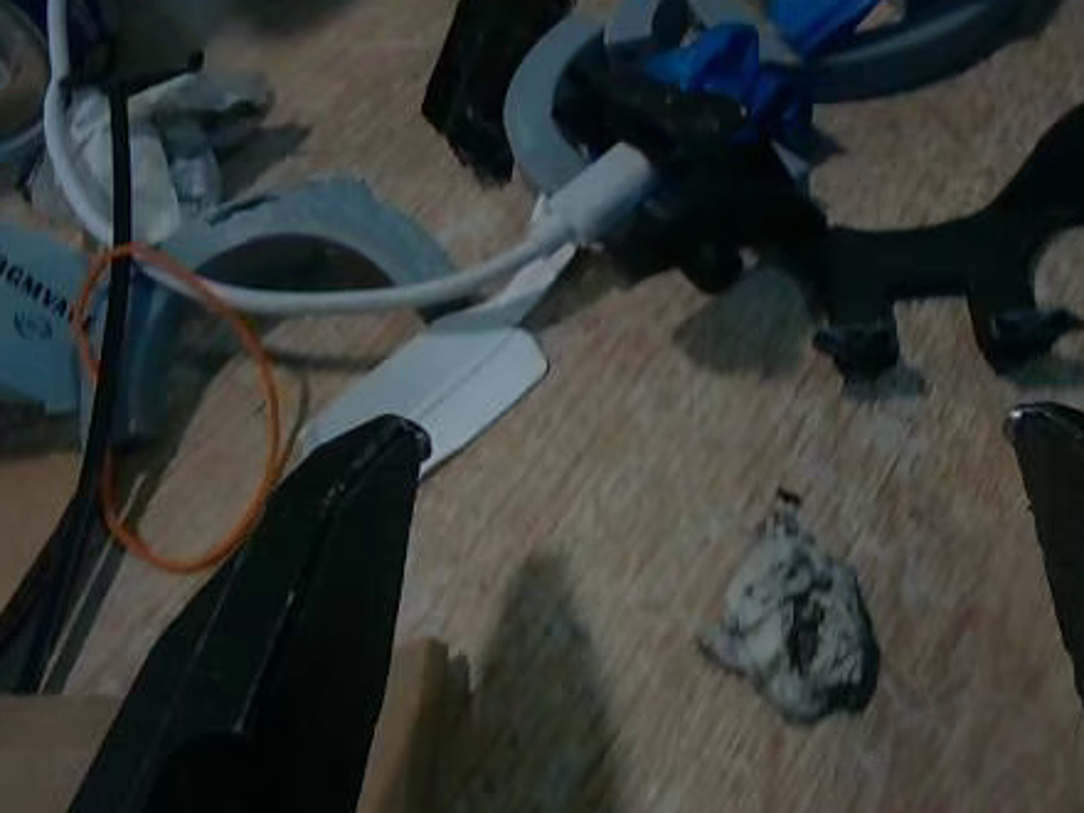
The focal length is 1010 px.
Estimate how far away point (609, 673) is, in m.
0.128
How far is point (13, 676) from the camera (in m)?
0.143
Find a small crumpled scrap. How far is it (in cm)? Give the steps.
Pixel: (792, 607)
Edge pixels: (732, 575), (876, 650)
Size in the image = √((876 - 732)² + (650 - 575)²) = 162 px
Actual size ≈ 2.0 cm
Depth = focal length · actual size / size in the image = 1010 · 2.0 / 162 = 12.5 cm
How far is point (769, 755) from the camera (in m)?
0.118
